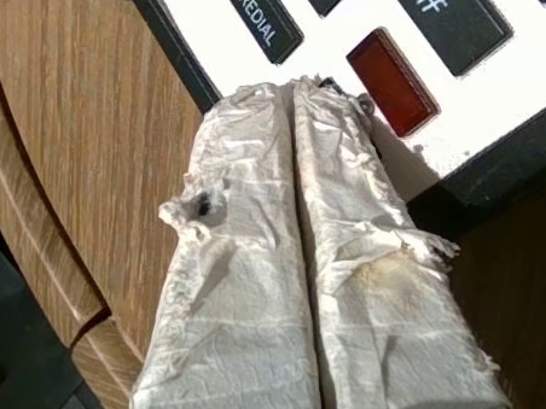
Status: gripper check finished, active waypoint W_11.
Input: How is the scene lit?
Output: Brightly, with strong light and dark shadows
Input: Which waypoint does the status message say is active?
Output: The active waypoint is W_11.
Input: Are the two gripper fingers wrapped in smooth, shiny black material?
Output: No, they are wrapped in worn, wrinkled whitish material.
Input: Is it the case that the point at (x=344, y=337) is closer to the camera than the point at (x=350, y=16)?
Output: Yes
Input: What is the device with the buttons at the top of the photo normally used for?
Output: Making phone calls
Input: Which is nearer in depth, the red key at (x=393, y=80) or the point at (x=439, y=337)?
Output: The point at (x=439, y=337)
